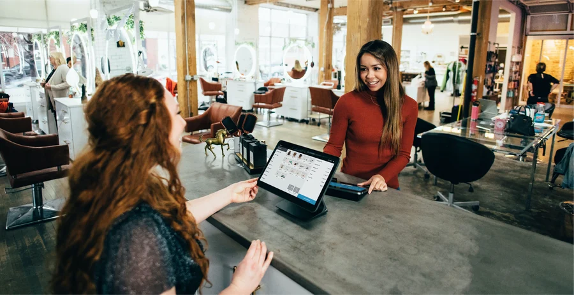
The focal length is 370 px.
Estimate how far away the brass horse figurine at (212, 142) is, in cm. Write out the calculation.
Edges: (204, 148), (230, 147)
Physical span ≈ 17.5 cm
Span in pixels = √((230 - 204)² + (148 - 147)²) = 26 px
Depth = focal length × physical span / span in pixels = 370 × 17.5 / 26 = 249.0 cm
